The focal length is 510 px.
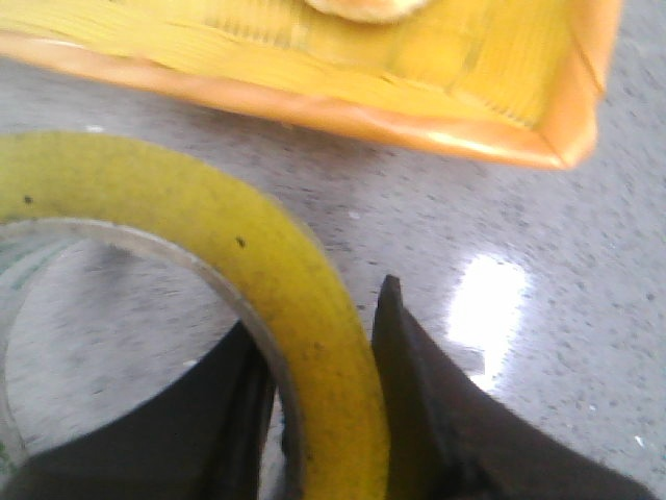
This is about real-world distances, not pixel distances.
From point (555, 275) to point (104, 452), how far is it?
0.20 meters

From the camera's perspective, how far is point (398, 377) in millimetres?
99

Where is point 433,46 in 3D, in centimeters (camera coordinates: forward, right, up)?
(21.8, 4.2, 7.7)

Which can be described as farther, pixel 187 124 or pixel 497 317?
pixel 187 124

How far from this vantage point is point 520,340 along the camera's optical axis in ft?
0.72

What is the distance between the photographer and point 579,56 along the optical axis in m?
0.15

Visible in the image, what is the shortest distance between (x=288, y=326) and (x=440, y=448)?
35mm

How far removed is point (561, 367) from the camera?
215mm

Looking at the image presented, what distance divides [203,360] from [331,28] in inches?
6.75

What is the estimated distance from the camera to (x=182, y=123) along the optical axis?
0.24 m

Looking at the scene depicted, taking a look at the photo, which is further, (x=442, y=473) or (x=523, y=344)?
(x=523, y=344)

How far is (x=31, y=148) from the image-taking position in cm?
8.7

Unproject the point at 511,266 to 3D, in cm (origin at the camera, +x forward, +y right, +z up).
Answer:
(22.2, 7.7, -1.7)

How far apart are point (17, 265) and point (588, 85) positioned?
0.16 m

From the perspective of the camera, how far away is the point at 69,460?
0.200 ft

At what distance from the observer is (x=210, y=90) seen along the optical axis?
17.4cm

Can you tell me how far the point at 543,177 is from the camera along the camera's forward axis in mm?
225

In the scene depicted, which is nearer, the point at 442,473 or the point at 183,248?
the point at 442,473

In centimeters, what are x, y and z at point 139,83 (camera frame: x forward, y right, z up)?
(18.0, -6.8, 5.0)

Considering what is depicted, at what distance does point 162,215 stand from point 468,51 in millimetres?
167

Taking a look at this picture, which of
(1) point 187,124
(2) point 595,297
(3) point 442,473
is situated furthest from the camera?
(1) point 187,124

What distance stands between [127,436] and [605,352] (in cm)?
20.5

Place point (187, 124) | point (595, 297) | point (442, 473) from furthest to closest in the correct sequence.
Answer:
point (187, 124) > point (595, 297) > point (442, 473)
